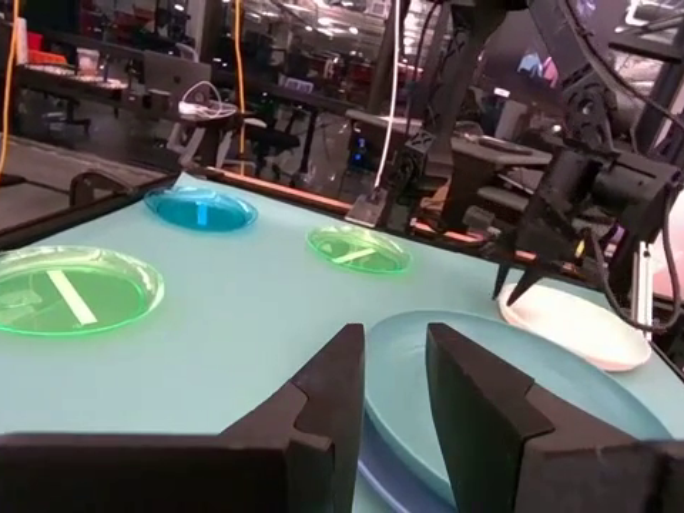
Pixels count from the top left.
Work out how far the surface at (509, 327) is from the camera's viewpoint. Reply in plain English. The surface at (509, 327) is at a depth of 43.2 centimetres.
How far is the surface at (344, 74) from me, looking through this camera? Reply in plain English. Measured from the camera, the surface at (344, 74) is 353.6 centimetres away.
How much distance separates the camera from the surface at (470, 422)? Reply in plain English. The surface at (470, 422) is at a depth of 7.5 centimetres.
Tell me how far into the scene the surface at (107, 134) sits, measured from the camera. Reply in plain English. Looking through the camera, the surface at (107, 134) is about 344.3 centimetres away.
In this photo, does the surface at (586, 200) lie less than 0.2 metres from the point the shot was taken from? Nope.
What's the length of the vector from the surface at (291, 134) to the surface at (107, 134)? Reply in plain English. The estimated distance from the surface at (107, 134) to the surface at (291, 134) is 136.0 centimetres.
